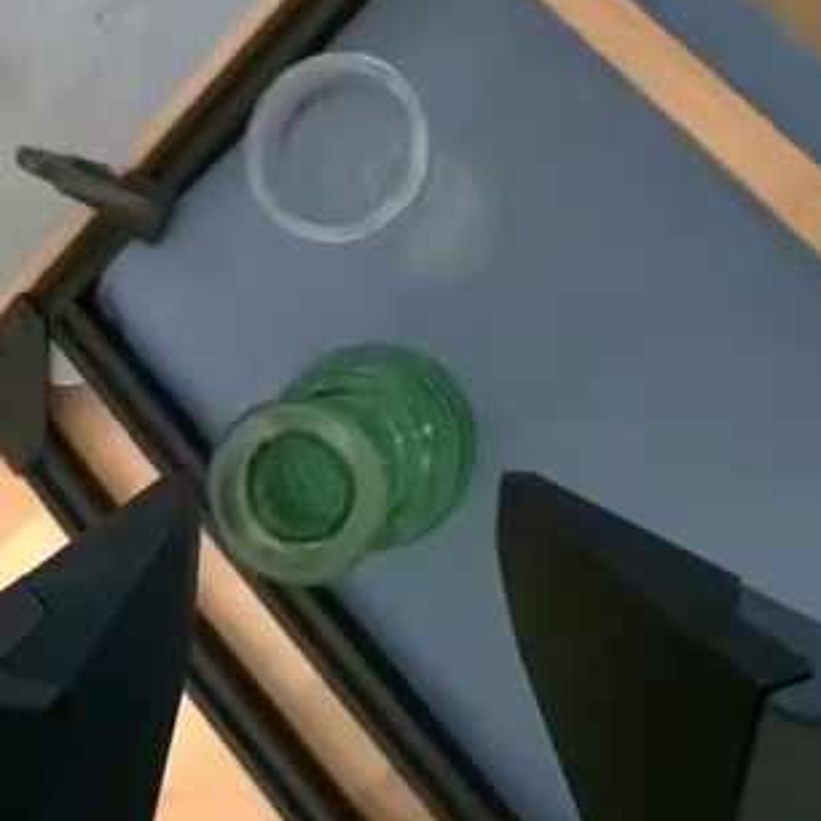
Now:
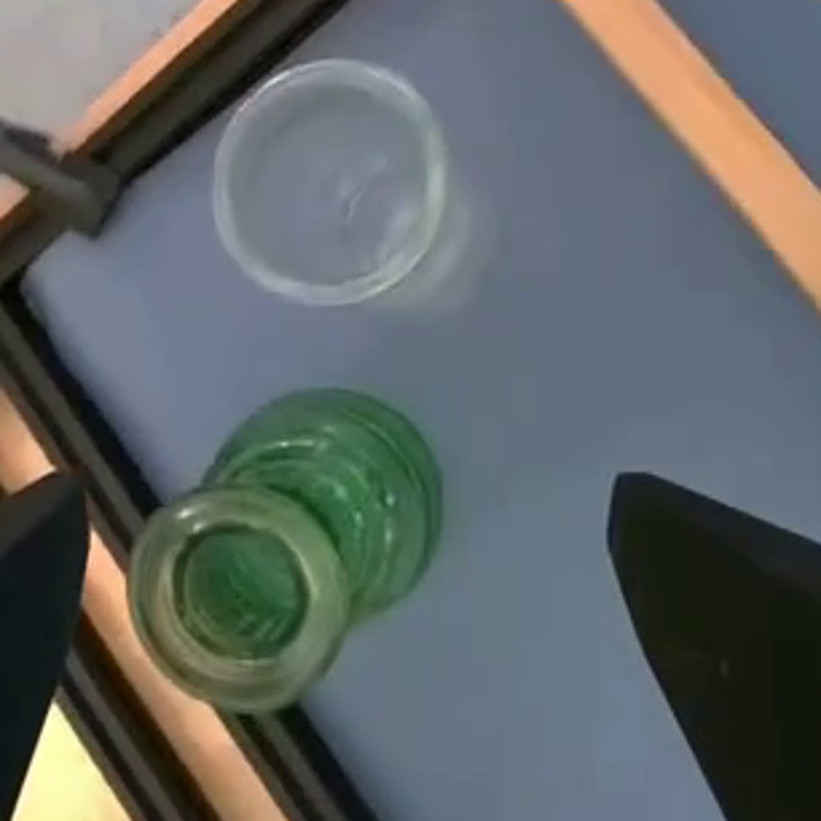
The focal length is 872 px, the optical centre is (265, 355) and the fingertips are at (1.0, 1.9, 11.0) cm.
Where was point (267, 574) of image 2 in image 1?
[322, 473]
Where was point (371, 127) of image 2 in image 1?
[368, 104]
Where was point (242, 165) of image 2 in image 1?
[270, 143]
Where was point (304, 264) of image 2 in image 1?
[328, 209]
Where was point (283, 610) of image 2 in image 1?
[335, 503]
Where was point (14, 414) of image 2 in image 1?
[99, 403]
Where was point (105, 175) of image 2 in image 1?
[161, 190]
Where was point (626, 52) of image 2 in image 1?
[588, 27]
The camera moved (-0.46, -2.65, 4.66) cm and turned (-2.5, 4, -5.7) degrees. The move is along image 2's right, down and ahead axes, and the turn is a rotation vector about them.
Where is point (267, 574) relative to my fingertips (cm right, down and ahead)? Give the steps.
Match in image 1: (322, 473)
Lens distortion: small
With the camera's turn undone = (322, 473) rotated by (2.5, -4, 5.7) degrees = (251, 436)
Disparity in y = 436 - 574 = -138 px
Pixels from centre = 436 - 355 = 81 px
Depth = (focal length * move down - pixels from centre * move ahead) / disparity = (872 * (-2.65) - 81 * 4.66) / (-138) = (-2310.8 - 377.46) / (-138) = -2688.26 / (-138) = 19.5 cm
Right of the camera = (x - centre x) * depth / focal length = (267 - 265) * 19.5 / 872 = 0.0 cm
Down from the camera = (y - centre y) * depth / focal length = (574 - 355) * 19.5 / 872 = 4.9 cm
From the fingertips = (right, down, depth) - fingertips = (0.0, 4.9, 19.5) - (1.0, 1.9, 11.0) = (-1.0, 3.0, 8.5) cm
Between the fingers? no
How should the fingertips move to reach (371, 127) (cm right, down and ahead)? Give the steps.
Match in image 1: (368, 104)
Lens distortion: small
With the camera's turn undone = (368, 104) rotated by (2.5, -4, 5.7) degrees = (334, 73)
Disparity in y = 73 - 127 = -54 px
Pixels from centre = 73 - 355 = -282 px
Depth = (focal length * move down - pixels from centre * move ahead) / disparity = (872 * (-2.65) - (-282) * 4.66) / (-54) = (-2310.8 - (-1314.12)) / (-54) = -996.68 / (-54) = 18.5 cm
Right of the camera = (x - centre x) * depth / focal length = (371 - 265) * 18.5 / 872 = 2.2 cm
Down from the camera = (y - centre y) * depth / focal length = (127 - 355) * 18.5 / 872 = -4.8 cm
From the fingertips = (right, down, depth) - fingertips = (2.2, -4.8, 18.5) - (1.0, 1.9, 11.0) = (1.2, -6.7, 7.5) cm
Between the fingers? no
